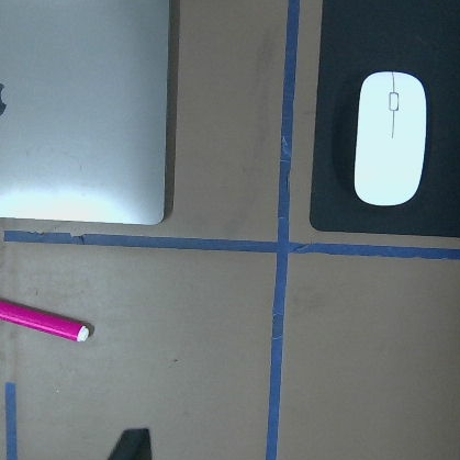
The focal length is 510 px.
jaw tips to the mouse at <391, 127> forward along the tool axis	28.5 centimetres
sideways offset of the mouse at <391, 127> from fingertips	9.2 centimetres right
